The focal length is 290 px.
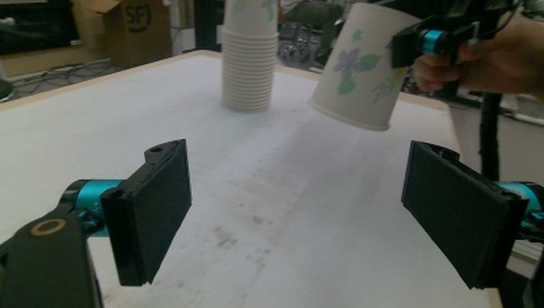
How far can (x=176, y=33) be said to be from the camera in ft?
6.814

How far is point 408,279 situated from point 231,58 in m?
0.303

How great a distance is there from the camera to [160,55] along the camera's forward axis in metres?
2.444

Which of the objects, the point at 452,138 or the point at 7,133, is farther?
the point at 452,138

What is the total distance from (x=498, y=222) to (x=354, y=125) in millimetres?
156

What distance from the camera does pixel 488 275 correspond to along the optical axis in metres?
0.068

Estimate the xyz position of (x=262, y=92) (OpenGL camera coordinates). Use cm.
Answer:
(-1.2, 8.3, -38.5)

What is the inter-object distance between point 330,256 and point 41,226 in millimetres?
178

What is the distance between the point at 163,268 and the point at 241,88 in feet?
0.825

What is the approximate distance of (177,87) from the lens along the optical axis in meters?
0.449

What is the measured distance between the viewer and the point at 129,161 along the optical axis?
10.76 inches

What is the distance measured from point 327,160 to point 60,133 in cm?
28.9

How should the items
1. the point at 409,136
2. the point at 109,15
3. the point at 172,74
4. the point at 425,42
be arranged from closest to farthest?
the point at 425,42 → the point at 409,136 → the point at 172,74 → the point at 109,15

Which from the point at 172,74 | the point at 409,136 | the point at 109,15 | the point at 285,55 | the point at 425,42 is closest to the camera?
the point at 425,42

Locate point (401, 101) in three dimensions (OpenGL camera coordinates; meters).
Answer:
(0.230, 0.093, -0.503)

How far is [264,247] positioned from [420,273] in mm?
110

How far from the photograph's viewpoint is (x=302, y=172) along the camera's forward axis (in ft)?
0.933

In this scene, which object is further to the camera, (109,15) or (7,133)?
(109,15)

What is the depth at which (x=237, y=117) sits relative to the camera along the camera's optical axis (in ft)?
1.233

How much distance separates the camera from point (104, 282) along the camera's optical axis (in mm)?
170

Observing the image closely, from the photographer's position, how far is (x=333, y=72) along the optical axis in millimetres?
217

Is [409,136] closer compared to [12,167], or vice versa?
[12,167]

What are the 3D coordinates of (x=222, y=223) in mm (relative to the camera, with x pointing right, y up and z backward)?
(-38, -53, -218)
